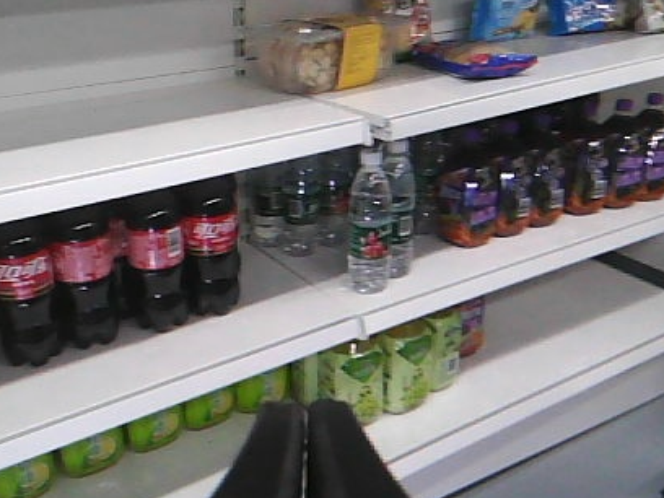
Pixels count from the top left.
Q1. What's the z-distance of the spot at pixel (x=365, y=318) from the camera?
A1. 1186 mm.

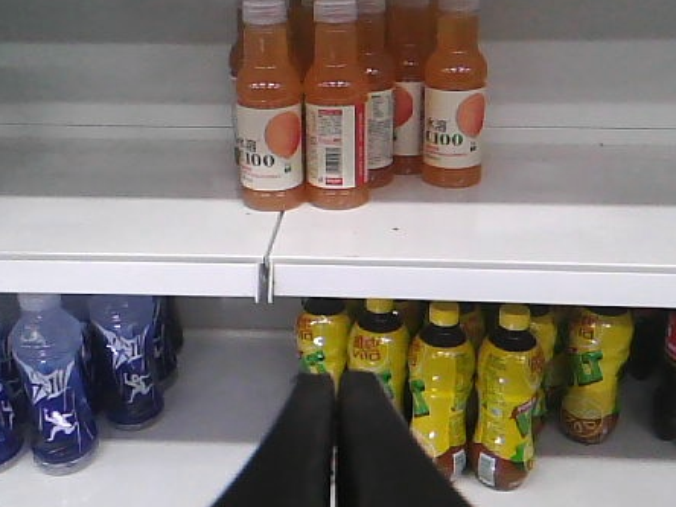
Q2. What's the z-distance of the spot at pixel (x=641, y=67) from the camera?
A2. 884 mm.

